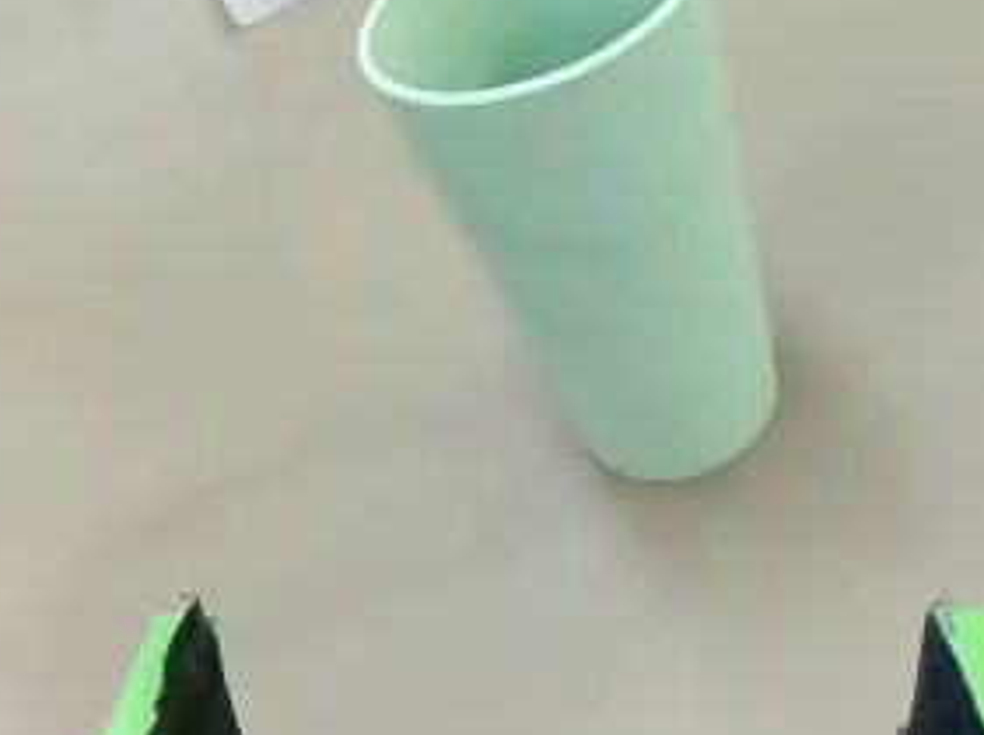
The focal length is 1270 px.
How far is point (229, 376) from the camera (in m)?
0.48
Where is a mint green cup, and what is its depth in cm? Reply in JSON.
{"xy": [635, 190], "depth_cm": 29.7}
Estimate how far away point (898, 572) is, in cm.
34.0
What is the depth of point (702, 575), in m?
0.36
